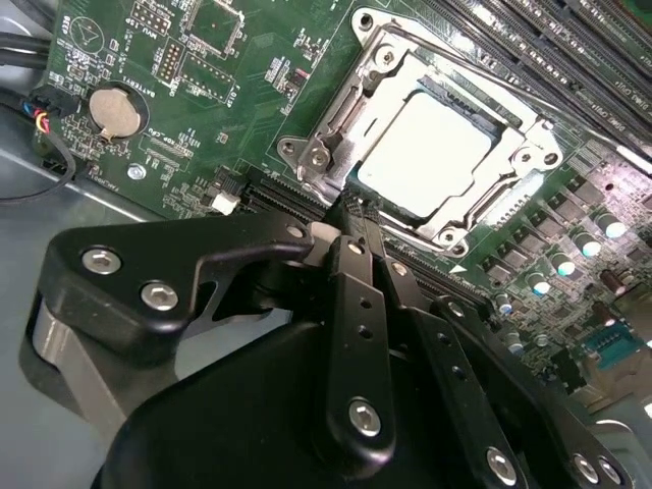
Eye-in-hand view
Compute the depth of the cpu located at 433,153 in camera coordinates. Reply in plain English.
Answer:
Looking through the camera, the cpu located at 433,153 is about 16.0 cm away.
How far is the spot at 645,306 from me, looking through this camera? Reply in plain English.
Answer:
Along the camera's viewing axis, the spot at 645,306 is 19.5 cm out.
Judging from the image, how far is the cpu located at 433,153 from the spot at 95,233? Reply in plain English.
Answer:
The straight-line distance between the cpu located at 433,153 and the spot at 95,233 is 12.5 cm.
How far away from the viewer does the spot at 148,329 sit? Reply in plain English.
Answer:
The camera's distance to the spot at 148,329 comes out to 6.4 cm.
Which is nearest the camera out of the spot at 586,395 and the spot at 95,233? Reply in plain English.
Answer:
Between the spot at 586,395 and the spot at 95,233, the lens is nearest to the spot at 95,233.
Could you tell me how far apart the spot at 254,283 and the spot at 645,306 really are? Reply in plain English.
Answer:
The spot at 645,306 lies at a distance from the spot at 254,283 of about 19.7 cm.
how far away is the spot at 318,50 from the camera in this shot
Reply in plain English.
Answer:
The spot at 318,50 has a depth from the camera of 14.8 cm.
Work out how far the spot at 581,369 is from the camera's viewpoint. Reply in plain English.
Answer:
Seen from the camera, the spot at 581,369 lies at a depth of 21.9 cm.
